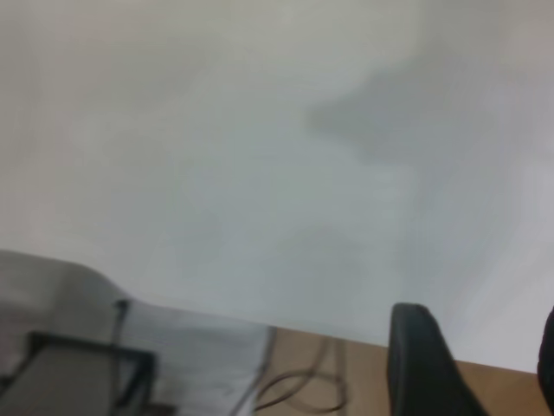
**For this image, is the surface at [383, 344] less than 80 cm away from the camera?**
yes

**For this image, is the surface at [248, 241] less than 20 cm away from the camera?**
no

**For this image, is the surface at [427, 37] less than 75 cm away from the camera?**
yes

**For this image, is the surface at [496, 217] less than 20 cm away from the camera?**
no

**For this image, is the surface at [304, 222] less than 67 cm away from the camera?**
yes

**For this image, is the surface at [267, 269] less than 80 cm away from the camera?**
yes

